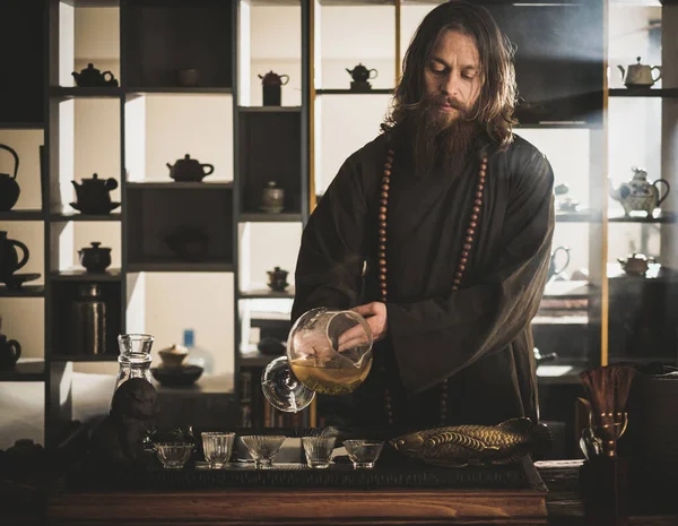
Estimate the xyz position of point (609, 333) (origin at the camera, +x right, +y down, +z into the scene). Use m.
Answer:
(1.19, 0.31, 4.41)

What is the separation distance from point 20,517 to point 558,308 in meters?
3.17

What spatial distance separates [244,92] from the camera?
14.4ft

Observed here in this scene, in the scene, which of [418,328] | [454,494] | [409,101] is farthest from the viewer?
[409,101]

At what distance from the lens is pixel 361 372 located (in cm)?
158

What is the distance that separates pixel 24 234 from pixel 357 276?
4371mm

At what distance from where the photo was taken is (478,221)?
2090 millimetres

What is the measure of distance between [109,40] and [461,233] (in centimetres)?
473

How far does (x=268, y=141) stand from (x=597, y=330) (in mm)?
1651

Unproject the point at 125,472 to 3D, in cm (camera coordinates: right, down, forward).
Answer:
(-33, 33, 156)

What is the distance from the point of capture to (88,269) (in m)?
4.36

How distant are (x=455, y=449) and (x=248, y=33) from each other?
10.5 ft

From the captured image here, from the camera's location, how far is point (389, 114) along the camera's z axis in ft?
7.60

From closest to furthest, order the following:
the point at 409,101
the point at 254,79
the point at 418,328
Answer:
the point at 418,328
the point at 409,101
the point at 254,79

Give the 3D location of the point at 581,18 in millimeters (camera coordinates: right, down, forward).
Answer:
(1033, -1040, 4273)

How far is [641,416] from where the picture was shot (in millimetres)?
1736

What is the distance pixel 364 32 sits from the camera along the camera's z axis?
534 cm

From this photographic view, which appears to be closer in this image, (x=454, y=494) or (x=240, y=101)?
(x=454, y=494)

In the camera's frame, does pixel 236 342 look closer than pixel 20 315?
Yes

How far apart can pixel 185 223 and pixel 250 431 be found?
9.13 feet

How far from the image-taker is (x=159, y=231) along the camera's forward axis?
178 inches

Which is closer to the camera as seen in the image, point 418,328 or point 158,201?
point 418,328

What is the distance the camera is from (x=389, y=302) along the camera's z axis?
213 centimetres
